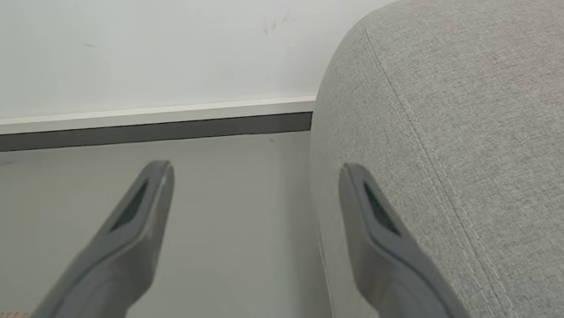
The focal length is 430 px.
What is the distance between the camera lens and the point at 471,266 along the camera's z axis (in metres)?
0.196

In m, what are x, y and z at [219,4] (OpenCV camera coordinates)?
(-0.090, -0.220, 0.591)

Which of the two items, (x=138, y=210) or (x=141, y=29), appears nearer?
(x=138, y=210)

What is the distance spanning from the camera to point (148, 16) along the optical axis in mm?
594

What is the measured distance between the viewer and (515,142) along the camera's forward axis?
22.3 centimetres

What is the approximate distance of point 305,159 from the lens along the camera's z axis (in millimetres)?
709

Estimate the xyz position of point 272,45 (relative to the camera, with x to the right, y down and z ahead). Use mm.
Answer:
(-15, -174, 641)

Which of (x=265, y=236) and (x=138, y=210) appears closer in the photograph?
(x=138, y=210)

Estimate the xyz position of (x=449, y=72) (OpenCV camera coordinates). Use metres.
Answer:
(0.108, -0.056, 0.276)

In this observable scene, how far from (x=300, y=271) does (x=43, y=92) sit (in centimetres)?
49.6

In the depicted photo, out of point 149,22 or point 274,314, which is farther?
point 149,22

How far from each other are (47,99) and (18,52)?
3.45 inches

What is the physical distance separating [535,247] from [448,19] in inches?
7.79

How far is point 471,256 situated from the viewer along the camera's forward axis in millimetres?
198

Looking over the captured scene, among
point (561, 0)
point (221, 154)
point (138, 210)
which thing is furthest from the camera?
point (221, 154)

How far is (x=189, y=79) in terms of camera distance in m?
0.668

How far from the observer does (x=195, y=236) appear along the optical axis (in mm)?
600

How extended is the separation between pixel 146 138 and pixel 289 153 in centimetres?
25.5

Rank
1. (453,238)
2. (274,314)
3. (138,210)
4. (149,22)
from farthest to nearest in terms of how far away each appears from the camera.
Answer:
(149,22), (274,314), (453,238), (138,210)

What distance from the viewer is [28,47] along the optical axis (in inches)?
23.89

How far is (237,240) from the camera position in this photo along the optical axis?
0.593 meters

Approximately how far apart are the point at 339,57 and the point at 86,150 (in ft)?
1.759

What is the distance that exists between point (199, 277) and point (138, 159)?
0.867ft
